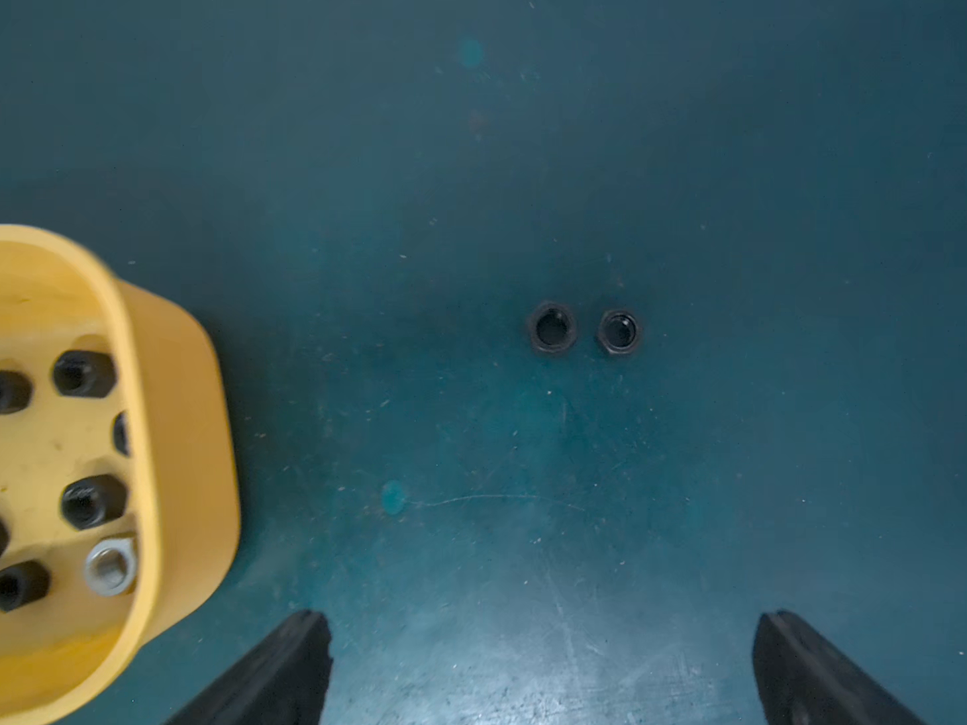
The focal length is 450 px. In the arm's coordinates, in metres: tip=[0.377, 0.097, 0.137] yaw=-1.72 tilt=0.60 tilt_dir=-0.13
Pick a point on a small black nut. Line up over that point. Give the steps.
Small black nut: pixel (85, 377)
Spot straight below the gripper: (532, 535)
Error right in the picture ~ -0.222 m
Error up in the picture ~ 0.070 m
Picture right, in the arm's axes = (cos(yaw), sin(yaw)) = (cos(-1.72), sin(-1.72)) = (-0.149, -0.989)
Picture up, in the arm's axes = (-sin(yaw), cos(yaw)) = (0.989, -0.149)
Move = error right * picture right + error up * picture up = -0.222 * (-0.149, -0.989) + 0.070 * (0.989, -0.149) = (0.102, 0.209) m
Target = tip + move = (0.377, 0.097) + (0.102, 0.209) = (0.479, 0.306) m
Length of the move = sqrt(0.102**2 + 0.209**2) = 0.233 m
Already lined up (within 0.02 m)? 0.233 >= 0.02, so no
